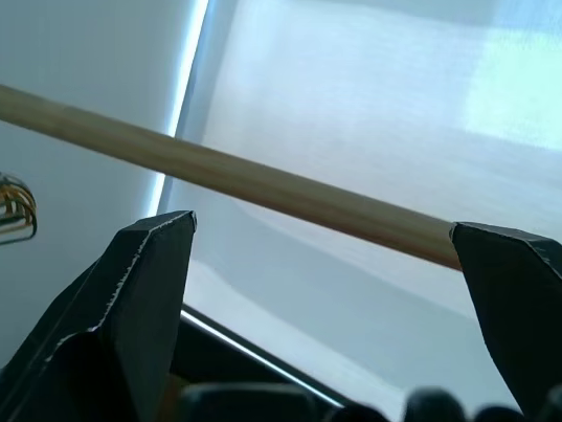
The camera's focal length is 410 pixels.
<question>The surface at (x=493, y=278) is how far from the surface at (x=83, y=284)? Measure in inches. No need to be exact.</question>
<answer>3</answer>
<question>Estimate the camera's range to the surface at (x=473, y=289). Measure in inches. No need to be exact.</question>
<answer>4</answer>
<question>Is the distance from the camera to the surface at (x=493, y=278) smaller than the distance from the camera to the surface at (x=83, y=284)?</question>
<answer>no</answer>
<question>checking depth order, the surface at (x=104, y=338) or the surface at (x=489, y=326) nearer the camera?</question>
<answer>surface at (x=104, y=338)</answer>
